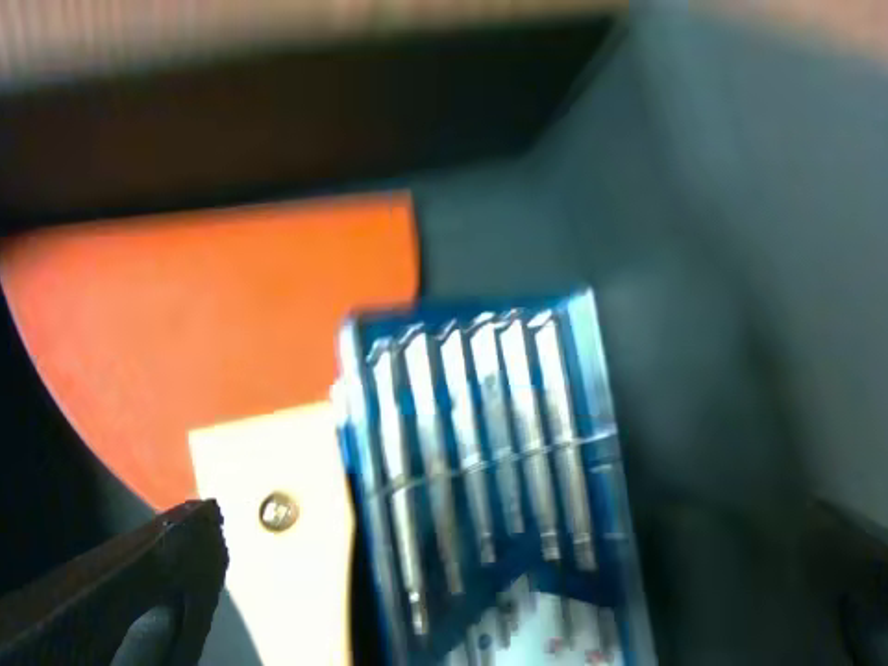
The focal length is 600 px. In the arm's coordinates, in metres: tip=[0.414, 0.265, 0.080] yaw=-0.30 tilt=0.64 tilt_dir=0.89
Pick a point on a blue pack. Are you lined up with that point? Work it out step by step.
Blue pack: pixel (481, 461)
Going straight down, the gripper lands at: (430, 494)
Offset right in the image ≈ 0.015 m
Offset up in the image ≈ 0.009 m
Image right, in the arm's axes = (cos(yaw), sin(yaw)) = (cos(-0.30), sin(-0.30)) = (0.955, -0.296)
Image up, in the arm's axes = (-sin(yaw), cos(yaw)) = (0.296, 0.955)
Move = offset right * image right + offset up * image up = 0.015 * (0.955, -0.296) + 0.009 * (0.296, 0.955) = (0.017, 0.004) m
New position = tip + move = (0.414, 0.265) + (0.017, 0.004) = (0.431, 0.269) m
Distance to move = sqrt(0.017^2 + 0.004^2) = 0.017 m
Lined up (within 0.02 m)? 0.017 < 0.02, so yes
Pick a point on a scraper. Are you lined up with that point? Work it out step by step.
Scraper: pixel (213, 317)
Going straight down, the gripper lands at: (430, 494)
Offset right in the image ≈ -0.061 m
Offset up in the image ≈ 0.049 m
Image right, in the arm's axes = (cos(yaw), sin(yaw)) = (cos(-0.30), sin(-0.30)) = (0.955, -0.296)
Image up, in the arm's axes = (-sin(yaw), cos(yaw)) = (0.296, 0.955)
Move = offset right * image right + offset up * image up = -0.061 * (0.955, -0.296) + 0.049 * (0.296, 0.955) = (-0.044, 0.065) m
New position = tip + move = (0.414, 0.265) + (-0.044, 0.065) = (0.370, 0.330) m
Distance to move = sqrt((-0.044)^2 + 0.065^2) = 0.078 m
Lined up (within 0.02 m)? 0.078 >= 0.02, so no
